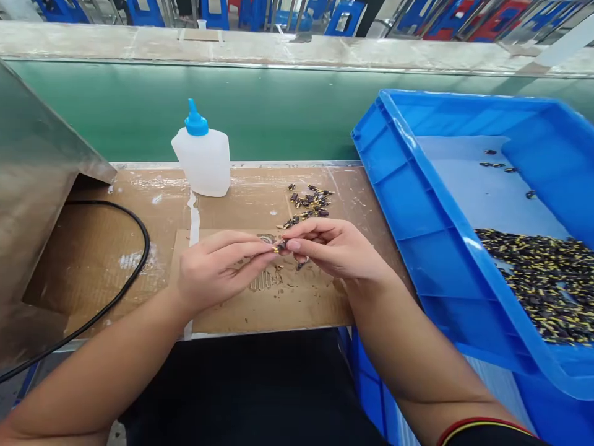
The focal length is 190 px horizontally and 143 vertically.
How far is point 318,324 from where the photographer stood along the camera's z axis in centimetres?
30.4

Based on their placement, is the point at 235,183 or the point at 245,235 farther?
the point at 235,183

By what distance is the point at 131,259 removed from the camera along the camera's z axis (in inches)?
10.29

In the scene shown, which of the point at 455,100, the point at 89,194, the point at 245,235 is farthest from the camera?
the point at 455,100

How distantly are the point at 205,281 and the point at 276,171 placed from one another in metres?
0.354

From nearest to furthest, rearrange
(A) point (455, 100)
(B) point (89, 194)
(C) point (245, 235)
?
(C) point (245, 235) < (B) point (89, 194) < (A) point (455, 100)

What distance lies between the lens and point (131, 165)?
348mm

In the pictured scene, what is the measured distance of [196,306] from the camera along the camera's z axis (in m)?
0.187

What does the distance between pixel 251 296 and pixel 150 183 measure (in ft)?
1.134

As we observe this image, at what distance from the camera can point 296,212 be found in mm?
396

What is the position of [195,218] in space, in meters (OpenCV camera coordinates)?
(-0.188, -0.013, 0.328)

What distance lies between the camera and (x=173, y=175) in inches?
14.20

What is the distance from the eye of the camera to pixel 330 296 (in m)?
0.330

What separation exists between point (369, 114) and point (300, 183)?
0.247m

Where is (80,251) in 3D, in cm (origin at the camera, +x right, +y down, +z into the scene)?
(-35.8, 6.4, 24.4)

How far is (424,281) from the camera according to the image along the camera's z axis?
0.376 meters

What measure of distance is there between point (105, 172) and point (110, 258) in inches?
8.71

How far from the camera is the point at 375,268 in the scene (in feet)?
0.821

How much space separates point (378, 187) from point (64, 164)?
551 mm

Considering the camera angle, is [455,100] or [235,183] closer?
[235,183]

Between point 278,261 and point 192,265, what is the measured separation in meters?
0.178

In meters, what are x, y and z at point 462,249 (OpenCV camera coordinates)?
(0.208, 0.046, 0.316)

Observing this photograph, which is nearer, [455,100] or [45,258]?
[45,258]
